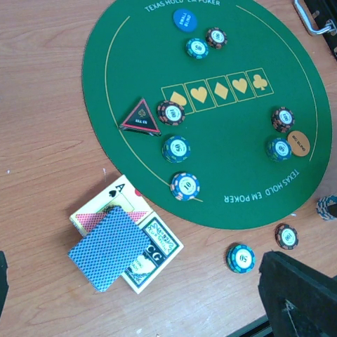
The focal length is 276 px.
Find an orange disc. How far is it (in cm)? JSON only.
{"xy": [297, 143], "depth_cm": 49.6}
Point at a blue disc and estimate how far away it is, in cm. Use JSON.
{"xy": [185, 20], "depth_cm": 50.1}
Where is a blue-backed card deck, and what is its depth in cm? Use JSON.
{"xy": [109, 246], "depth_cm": 33.7}
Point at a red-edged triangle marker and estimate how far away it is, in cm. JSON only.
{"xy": [140, 117], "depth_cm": 42.1}
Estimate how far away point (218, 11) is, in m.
0.534
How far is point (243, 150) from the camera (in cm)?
46.6
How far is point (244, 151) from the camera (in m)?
0.466
